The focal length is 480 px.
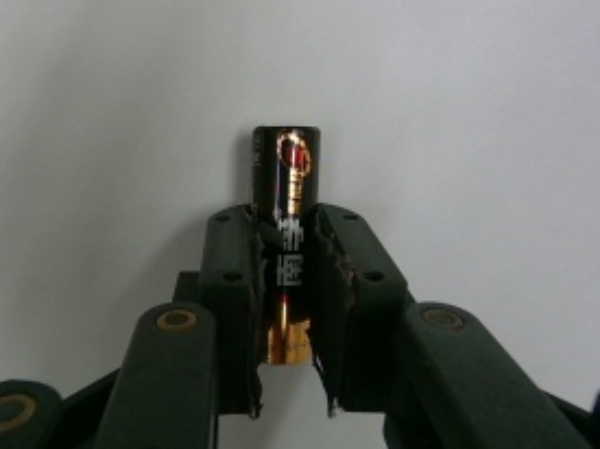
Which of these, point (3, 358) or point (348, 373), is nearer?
point (348, 373)

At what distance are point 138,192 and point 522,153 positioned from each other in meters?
0.087

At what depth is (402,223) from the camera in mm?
113

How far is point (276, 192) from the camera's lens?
88 millimetres

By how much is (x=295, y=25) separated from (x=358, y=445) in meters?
0.102

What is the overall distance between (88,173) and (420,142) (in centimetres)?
7.5

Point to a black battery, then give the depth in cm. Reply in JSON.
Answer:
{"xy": [284, 186], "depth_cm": 8.7}

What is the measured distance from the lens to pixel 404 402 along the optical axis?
7.0 centimetres

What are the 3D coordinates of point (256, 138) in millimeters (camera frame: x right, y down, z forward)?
(-8, -16, 90)

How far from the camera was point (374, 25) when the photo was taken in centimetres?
10.5

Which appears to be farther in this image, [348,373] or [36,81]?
[36,81]

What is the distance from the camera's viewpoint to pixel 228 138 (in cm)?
10.5

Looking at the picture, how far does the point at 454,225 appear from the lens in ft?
0.377

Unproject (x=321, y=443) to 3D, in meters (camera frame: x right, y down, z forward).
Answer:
(0.005, 0.055, 0.120)

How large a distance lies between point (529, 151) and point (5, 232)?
0.397 ft

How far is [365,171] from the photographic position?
0.110 metres

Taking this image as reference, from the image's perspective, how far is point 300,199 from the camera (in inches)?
3.49
